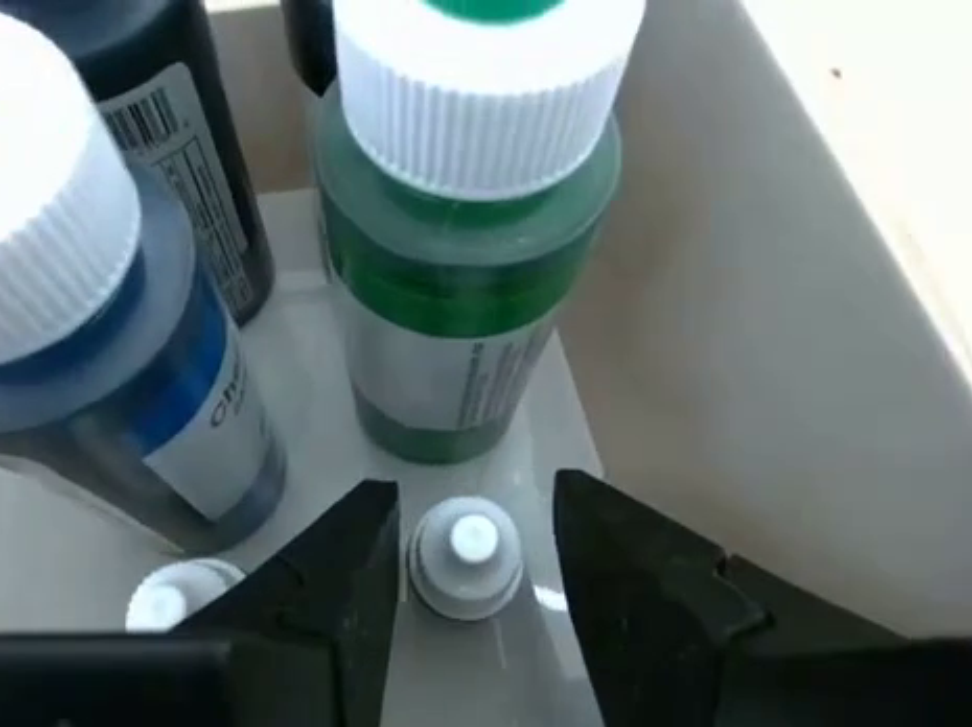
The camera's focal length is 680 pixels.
you're the gripper. is the small white-capped bottle at column 469, row 563 less than 27mm from your fingertips? Yes.
